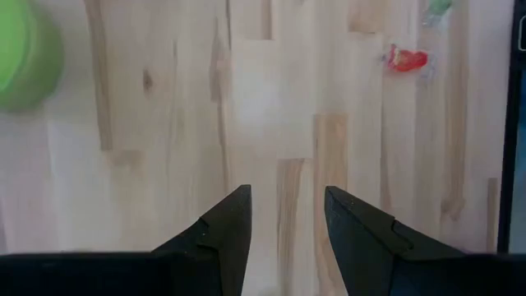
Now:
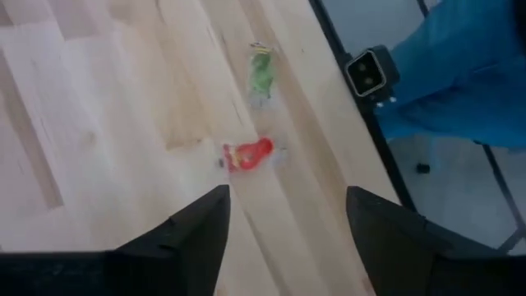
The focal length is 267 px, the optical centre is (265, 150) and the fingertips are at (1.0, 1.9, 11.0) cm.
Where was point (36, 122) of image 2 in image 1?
out of view
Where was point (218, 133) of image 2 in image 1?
[388, 31]
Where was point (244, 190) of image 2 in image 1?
[389, 87]
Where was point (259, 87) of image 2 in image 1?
[437, 7]
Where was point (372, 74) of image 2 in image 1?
out of view
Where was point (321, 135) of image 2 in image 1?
[468, 71]
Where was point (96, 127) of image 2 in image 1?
out of view
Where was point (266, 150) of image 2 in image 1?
[420, 63]
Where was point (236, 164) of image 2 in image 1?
[395, 63]
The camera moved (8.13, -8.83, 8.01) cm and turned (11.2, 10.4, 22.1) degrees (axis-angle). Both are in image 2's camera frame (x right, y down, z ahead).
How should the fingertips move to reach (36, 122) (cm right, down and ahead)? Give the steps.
In image 1: out of view, so can't triangulate
Depth ≈ 21.1 cm
Right of the camera ≈ -18.3 cm
Down from the camera ≈ -2.3 cm
From the fingertips = (right, down, depth) - fingertips = (-18.3, -2.3, 21.1) - (1.0, 1.9, 11.0) = (-19.3, -4.2, 10.1) cm
Between the fingers? no
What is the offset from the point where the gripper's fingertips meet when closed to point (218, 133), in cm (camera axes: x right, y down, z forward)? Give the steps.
In image 1: (388, 31)
Lens distortion: small
With the camera's turn undone = (388, 31) rotated by (-11.2, -10.4, -22.1) degrees = (291, 69)
Shift in x = 291 - 218 = 73 px
Pixels from centre = 291 - 265 = 26 px
Depth = (focal length × move right - pixels from centre × move ahead) / shift = (267 × 8.13 - 26 × 8.01) / 73 = (2170.71 - 208.26) / 73 = 1962.45 / 73 = 26.9 cm
Right of the camera = (x - centre x) × depth / focal length = (218 - 265) × 26.9 / 267 = -4.7 cm
Down from the camera = (y - centre y) × depth / focal length = (133 - 150) × 26.9 / 267 = -1.7 cm
From the fingertips = (right, down, depth) - fingertips = (-4.7, -1.7, 26.9) - (1.0, 1.9, 11.0) = (-5.7, -3.6, 15.9) cm
Between the fingers? no
